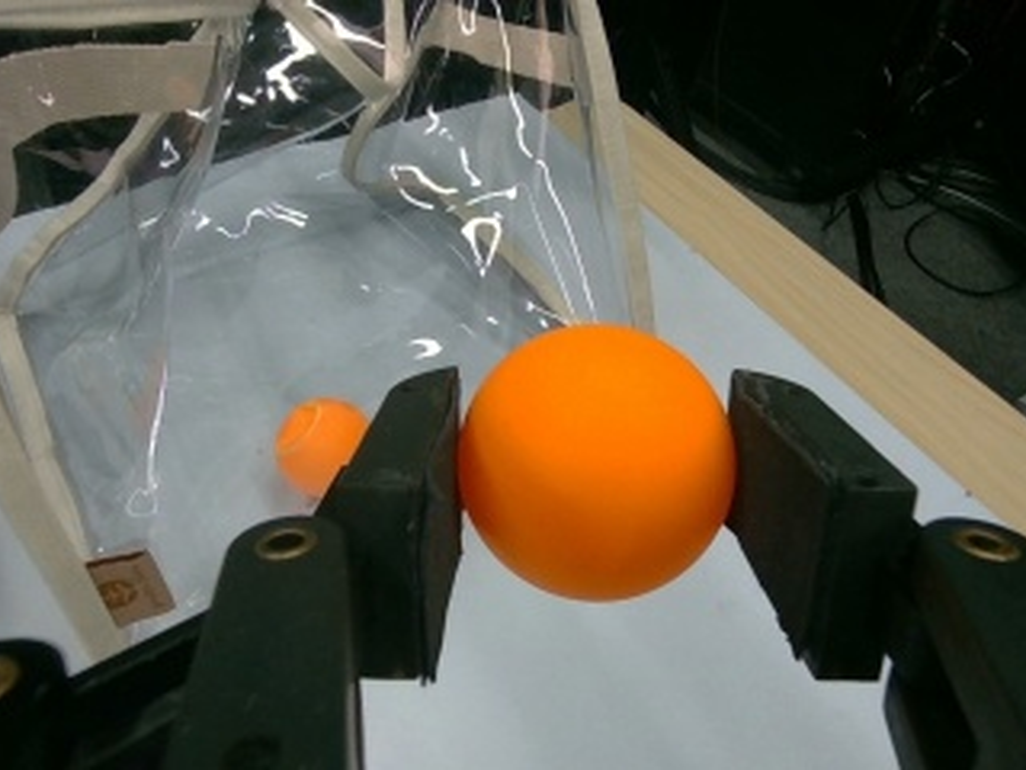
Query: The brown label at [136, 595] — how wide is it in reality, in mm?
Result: about 18 millimetres
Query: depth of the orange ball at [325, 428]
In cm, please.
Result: about 27.6 centimetres
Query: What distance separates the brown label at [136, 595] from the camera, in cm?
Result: about 22.6 centimetres
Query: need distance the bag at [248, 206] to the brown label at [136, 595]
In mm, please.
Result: about 251 millimetres
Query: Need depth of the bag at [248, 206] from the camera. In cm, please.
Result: about 40.4 centimetres
